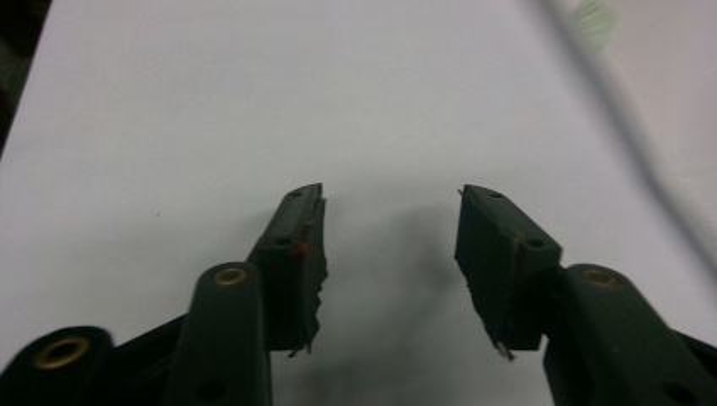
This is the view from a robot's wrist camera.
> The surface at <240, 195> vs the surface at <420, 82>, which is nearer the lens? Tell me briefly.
The surface at <240, 195> is nearer the lens.
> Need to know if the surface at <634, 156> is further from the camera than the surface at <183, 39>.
No
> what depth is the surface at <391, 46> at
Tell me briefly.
I'd estimate 17 cm.
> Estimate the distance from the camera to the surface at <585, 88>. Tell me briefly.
About 16 cm from the camera.
